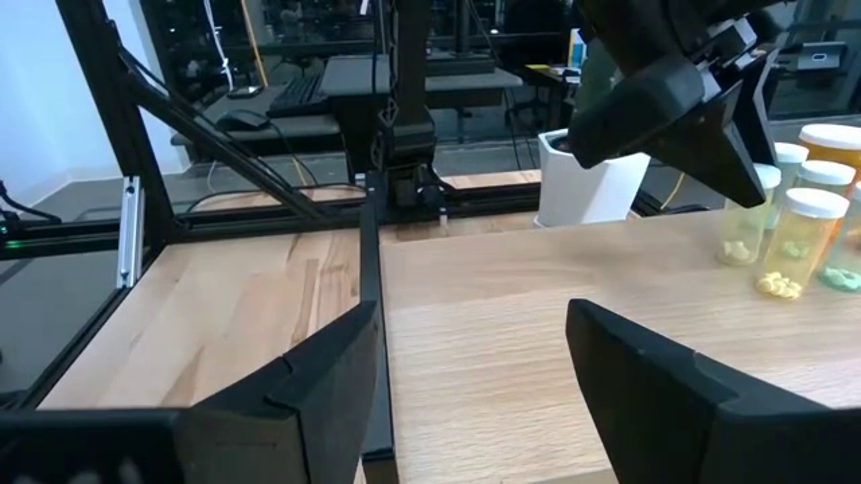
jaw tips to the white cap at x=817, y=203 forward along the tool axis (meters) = 0.12
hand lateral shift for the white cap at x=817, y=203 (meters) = right 0.18
